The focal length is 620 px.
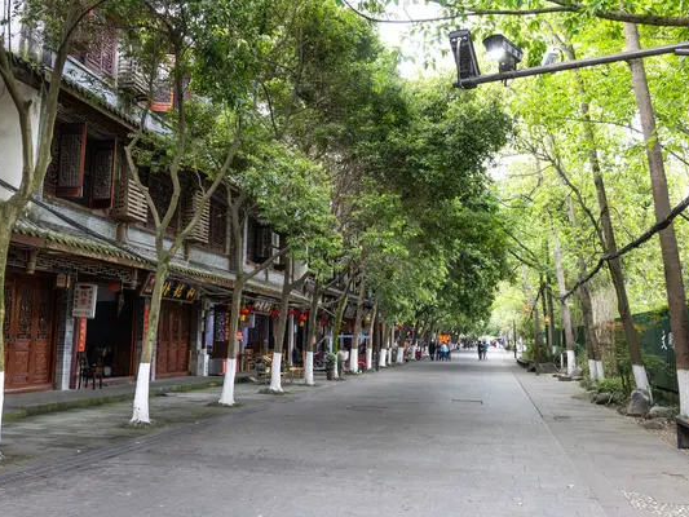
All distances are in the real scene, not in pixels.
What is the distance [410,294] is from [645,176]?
11208 mm

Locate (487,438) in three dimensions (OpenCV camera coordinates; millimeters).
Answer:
(2337, 2939, 10109)

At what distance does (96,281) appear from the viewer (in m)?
14.5

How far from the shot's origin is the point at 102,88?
46.6ft

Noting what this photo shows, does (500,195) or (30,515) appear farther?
(500,195)

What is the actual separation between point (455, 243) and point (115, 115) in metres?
11.5

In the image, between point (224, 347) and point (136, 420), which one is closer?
point (136, 420)

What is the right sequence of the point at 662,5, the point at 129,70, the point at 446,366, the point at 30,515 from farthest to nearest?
the point at 446,366 → the point at 129,70 → the point at 662,5 → the point at 30,515

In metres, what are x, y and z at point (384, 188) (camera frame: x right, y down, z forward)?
(1.07, -1.89, 16.59)

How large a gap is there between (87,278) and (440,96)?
9870 mm

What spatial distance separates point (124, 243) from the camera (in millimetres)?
15234

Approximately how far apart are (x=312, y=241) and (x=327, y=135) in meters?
3.55

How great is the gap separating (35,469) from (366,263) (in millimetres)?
16133

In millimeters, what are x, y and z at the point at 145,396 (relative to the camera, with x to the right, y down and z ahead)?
(-3406, 2355, 10482)

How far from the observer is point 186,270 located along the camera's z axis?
1612 centimetres

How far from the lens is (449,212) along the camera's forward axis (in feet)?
55.3

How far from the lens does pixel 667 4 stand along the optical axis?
9.19m

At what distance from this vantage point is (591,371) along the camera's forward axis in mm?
19945

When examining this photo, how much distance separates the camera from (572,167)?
19049mm

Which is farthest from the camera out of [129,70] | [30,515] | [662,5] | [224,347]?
[224,347]

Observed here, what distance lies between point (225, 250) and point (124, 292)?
5.18 metres

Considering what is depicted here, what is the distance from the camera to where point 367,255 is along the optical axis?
20.1 metres
